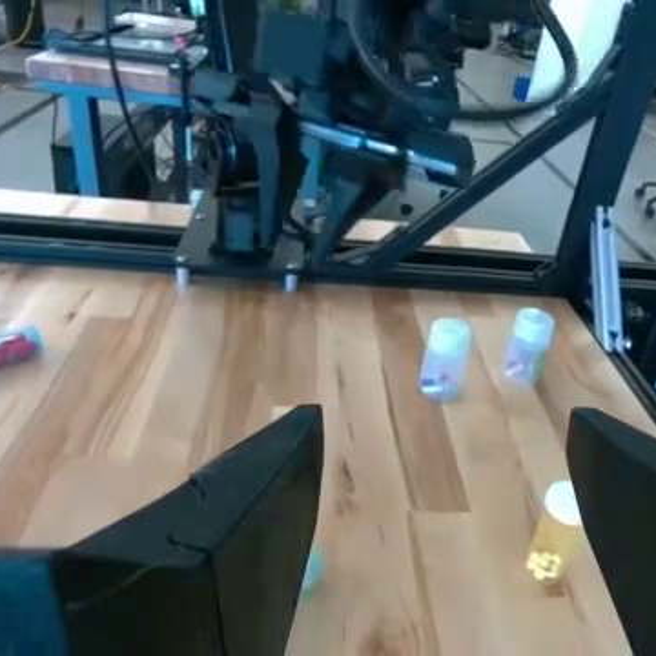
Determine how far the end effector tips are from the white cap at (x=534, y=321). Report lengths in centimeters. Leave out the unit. 39.9
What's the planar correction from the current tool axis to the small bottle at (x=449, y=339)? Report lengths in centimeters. 2.5 right; 10.7 down
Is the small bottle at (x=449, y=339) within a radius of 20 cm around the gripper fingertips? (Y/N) N.
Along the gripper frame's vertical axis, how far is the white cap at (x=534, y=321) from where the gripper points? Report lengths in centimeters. 10.5 down
